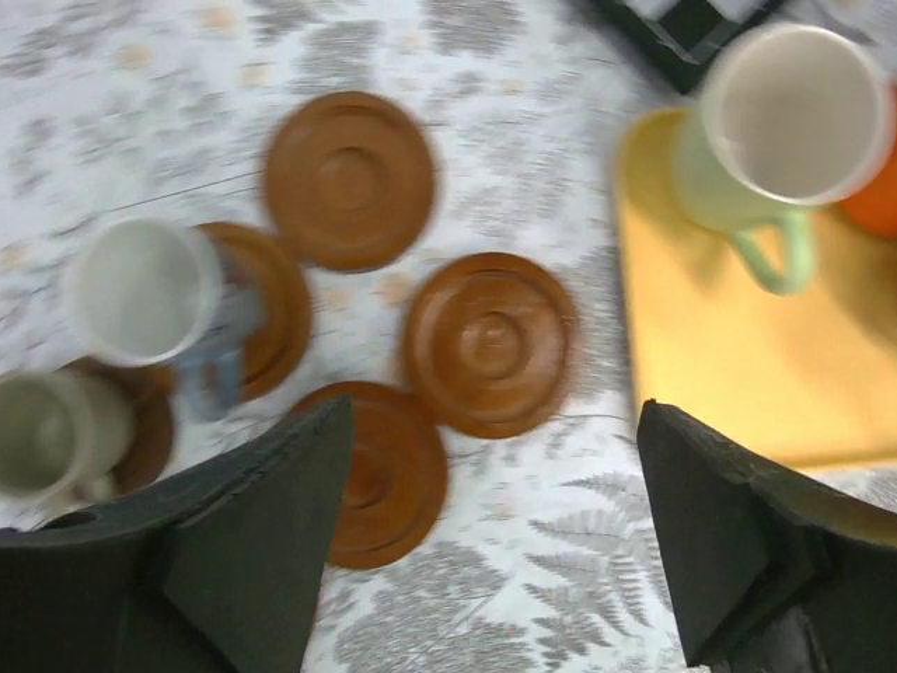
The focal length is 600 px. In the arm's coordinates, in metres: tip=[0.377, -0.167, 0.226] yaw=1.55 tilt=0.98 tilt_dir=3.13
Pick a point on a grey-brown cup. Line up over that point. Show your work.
Grey-brown cup: pixel (32, 432)
Spot straight below the gripper: (504, 413)
Error right in the image ≈ -0.266 m
Error up in the image ≈ -0.013 m
Image right, in the arm's axes = (cos(yaw), sin(yaw)) = (cos(1.55), sin(1.55)) = (0.021, 1.000)
Image up, in the arm's axes = (-sin(yaw), cos(yaw)) = (-1.000, 0.021)
Move = error right × image right + error up × image up = -0.266 × (0.021, 1.000) + (-0.013) × (-1.000, 0.021) = (0.007, -0.266) m
New position = tip + move = (0.377, -0.167) + (0.007, -0.266) = (0.384, -0.433) m
Distance to move = √(0.007² + (-0.266)²) = 0.266 m
Already lined up (within 0.02 m)? 0.266 ≥ 0.02, so no
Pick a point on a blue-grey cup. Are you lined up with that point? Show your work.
Blue-grey cup: pixel (145, 288)
Spot straight below the gripper: (504, 413)
Error right in the image ≈ -0.185 m
Error up in the image ≈ 0.063 m
Image right, in the arm's axes = (cos(yaw), sin(yaw)) = (cos(1.55), sin(1.55)) = (0.021, 1.000)
Image up, in the arm's axes = (-sin(yaw), cos(yaw)) = (-1.000, 0.021)
Move = error right × image right + error up × image up = -0.185 × (0.021, 1.000) + 0.063 × (-1.000, 0.021) = (-0.067, -0.184) m
New position = tip + move = (0.377, -0.167) + (-0.067, -0.184) = (0.310, -0.351) m
Distance to move = √((-0.067)² + (-0.184)²) = 0.196 m
Lined up (within 0.02 m)? 0.196 ≥ 0.02, so no
